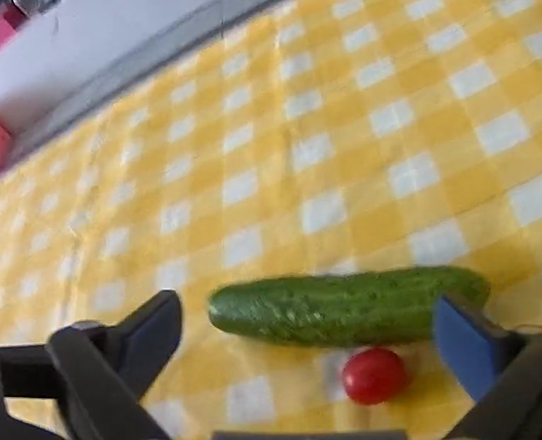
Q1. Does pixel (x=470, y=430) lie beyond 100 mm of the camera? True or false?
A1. false

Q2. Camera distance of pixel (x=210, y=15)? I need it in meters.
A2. 1.606 m.

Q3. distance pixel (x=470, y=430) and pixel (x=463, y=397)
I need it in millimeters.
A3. Straight line: 187 mm.

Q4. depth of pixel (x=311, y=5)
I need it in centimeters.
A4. I'd estimate 50.0 cm.

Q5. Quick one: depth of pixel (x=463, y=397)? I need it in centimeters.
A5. Its depth is about 22.9 cm.

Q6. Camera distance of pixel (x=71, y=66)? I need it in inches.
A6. Close to 70.2 in.

